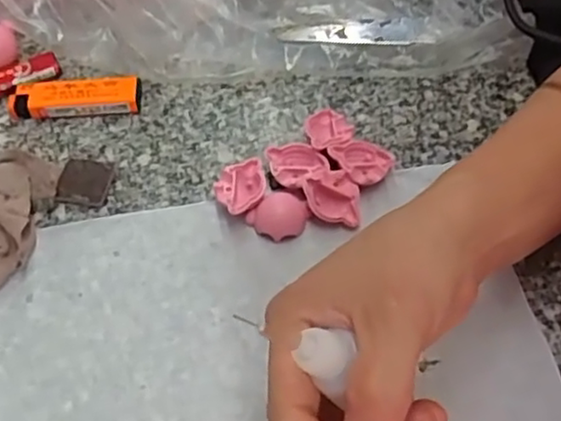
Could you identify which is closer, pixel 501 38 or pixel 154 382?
pixel 154 382

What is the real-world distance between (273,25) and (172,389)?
25.1 centimetres

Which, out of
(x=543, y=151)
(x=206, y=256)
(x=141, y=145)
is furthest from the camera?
(x=141, y=145)

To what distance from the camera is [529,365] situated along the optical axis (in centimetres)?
33.7

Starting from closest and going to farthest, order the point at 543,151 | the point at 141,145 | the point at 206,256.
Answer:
the point at 543,151 < the point at 206,256 < the point at 141,145

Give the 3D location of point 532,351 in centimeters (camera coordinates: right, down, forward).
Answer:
(12.7, 7.1, 34.1)

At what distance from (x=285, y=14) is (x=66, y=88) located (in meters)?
0.153

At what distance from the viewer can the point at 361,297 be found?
24.1 centimetres

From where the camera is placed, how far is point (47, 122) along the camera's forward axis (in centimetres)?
42.4

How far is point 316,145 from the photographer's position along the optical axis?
39.0 centimetres

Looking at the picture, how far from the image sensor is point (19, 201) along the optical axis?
370 mm

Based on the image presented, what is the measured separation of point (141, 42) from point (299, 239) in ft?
0.571

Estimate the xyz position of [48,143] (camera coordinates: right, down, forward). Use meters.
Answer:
(-0.143, -0.042, 0.418)

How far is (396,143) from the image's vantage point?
0.411 meters

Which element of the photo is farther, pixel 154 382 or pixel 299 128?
pixel 299 128

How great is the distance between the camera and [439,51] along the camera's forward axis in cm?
44.1

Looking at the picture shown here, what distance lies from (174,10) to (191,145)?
98mm

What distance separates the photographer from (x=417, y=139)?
16.23 inches

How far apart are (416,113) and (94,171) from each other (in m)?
0.199

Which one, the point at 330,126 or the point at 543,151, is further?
the point at 330,126

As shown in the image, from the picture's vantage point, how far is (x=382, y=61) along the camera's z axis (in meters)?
0.441

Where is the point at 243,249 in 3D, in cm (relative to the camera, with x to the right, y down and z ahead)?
(-2.0, 2.2, 37.3)

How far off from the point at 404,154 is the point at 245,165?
9.6 cm
